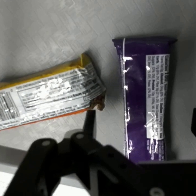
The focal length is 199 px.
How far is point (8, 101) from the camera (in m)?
0.165
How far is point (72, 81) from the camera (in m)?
0.157
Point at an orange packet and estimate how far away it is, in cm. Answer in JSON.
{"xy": [40, 94], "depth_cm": 16.1}
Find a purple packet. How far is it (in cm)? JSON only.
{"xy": [143, 95], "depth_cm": 16.1}
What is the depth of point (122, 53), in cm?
15.5
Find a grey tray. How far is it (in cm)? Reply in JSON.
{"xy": [26, 35], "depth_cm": 17.3}
